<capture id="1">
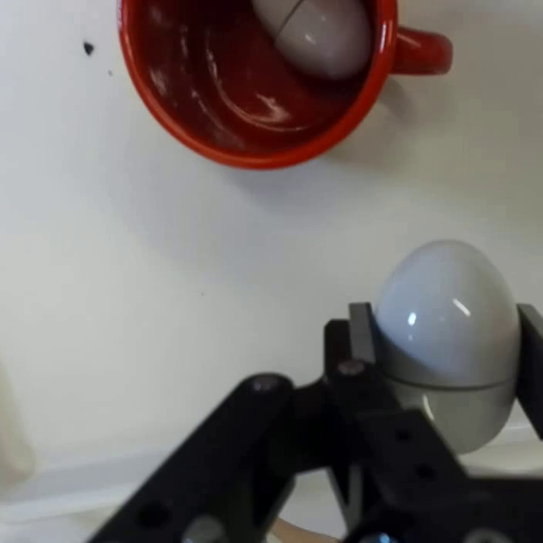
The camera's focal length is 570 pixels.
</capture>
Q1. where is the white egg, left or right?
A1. Right

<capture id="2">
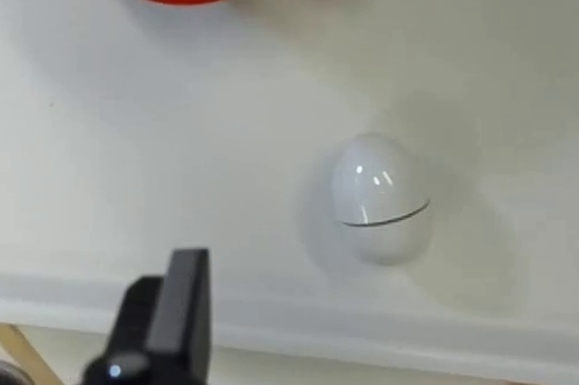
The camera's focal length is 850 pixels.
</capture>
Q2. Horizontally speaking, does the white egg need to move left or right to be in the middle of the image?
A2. Left

